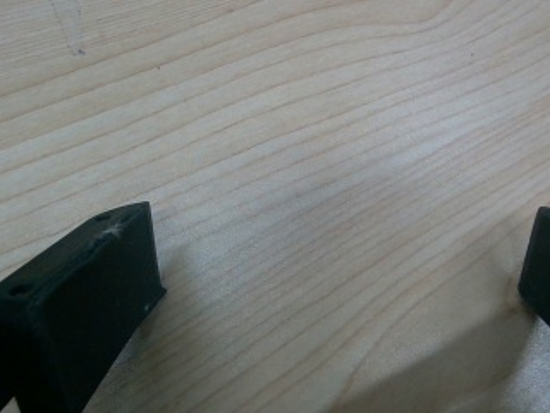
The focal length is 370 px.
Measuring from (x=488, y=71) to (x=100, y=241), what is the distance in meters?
0.129

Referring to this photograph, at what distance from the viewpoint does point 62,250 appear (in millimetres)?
67

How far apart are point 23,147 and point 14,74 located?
0.031 metres

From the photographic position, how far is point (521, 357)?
0.088 metres

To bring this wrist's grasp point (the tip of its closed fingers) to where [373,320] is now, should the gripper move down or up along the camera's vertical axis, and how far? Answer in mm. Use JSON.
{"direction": "down", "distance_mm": 22}

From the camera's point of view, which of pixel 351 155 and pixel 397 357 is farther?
pixel 351 155

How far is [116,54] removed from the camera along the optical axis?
0.443ft

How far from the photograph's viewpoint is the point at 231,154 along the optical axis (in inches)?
4.56

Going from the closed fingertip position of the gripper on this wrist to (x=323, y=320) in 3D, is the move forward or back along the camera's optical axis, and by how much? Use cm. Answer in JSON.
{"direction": "back", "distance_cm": 1.8}

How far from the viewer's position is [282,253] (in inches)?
4.03

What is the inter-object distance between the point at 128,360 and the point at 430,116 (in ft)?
0.366

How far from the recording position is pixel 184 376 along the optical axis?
0.092 meters

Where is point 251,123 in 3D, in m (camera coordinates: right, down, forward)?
(-0.007, -0.027, 0.120)

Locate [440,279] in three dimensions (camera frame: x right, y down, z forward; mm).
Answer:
(45, 20, 97)

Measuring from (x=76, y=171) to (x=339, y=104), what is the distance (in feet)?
0.276

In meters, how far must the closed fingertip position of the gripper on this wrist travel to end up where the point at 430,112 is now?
0.050

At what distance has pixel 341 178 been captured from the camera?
0.361 ft

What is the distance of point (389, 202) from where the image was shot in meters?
0.106

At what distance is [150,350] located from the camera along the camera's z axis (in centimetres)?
9.5

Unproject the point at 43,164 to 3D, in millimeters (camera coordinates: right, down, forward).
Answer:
(-70, -13, 119)

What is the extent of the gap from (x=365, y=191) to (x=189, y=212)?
0.051 m

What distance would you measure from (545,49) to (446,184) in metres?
0.070

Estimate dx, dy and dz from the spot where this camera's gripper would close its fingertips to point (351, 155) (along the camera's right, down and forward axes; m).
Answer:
(0.005, -0.023, 0.001)

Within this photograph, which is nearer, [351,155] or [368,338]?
[368,338]

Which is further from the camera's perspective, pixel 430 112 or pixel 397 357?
pixel 430 112
